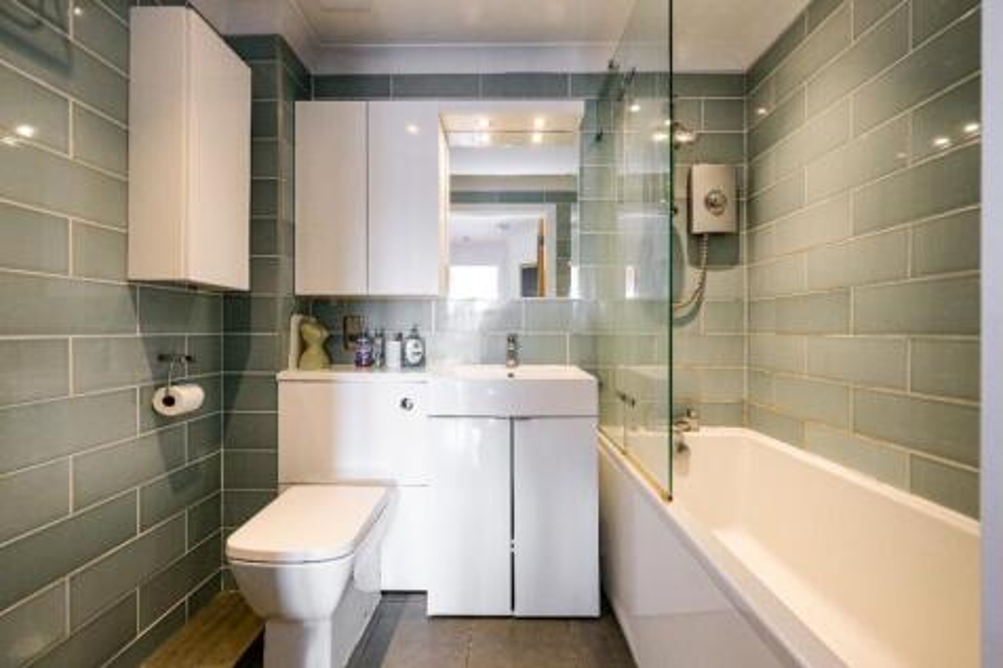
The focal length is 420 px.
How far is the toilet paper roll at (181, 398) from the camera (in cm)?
134.5
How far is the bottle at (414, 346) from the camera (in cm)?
174.5
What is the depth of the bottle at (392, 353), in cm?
171.9
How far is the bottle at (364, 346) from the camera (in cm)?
178.0
